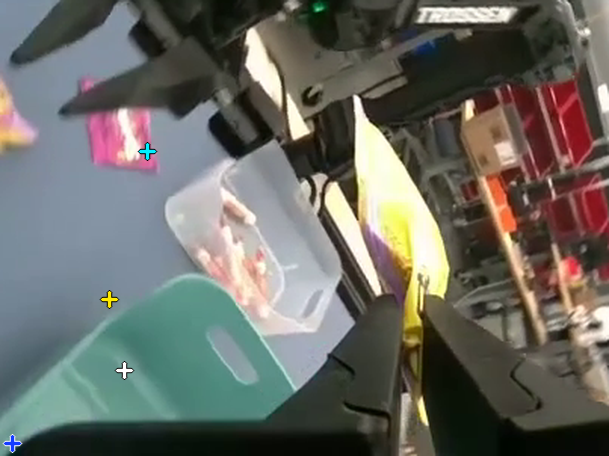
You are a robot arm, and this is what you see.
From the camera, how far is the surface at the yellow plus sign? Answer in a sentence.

Judging by eye, the surface at the yellow plus sign is 42.5 cm from the camera.

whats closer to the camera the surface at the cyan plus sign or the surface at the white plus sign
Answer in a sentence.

Of the surface at the cyan plus sign and the surface at the white plus sign, the camera is closer to the surface at the white plus sign.

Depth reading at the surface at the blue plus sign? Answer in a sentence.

Measured from the camera, the surface at the blue plus sign is 33.2 cm away.

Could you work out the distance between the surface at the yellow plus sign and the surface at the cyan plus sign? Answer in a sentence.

A straight line from the surface at the yellow plus sign to the surface at the cyan plus sign would be 15.6 cm long.

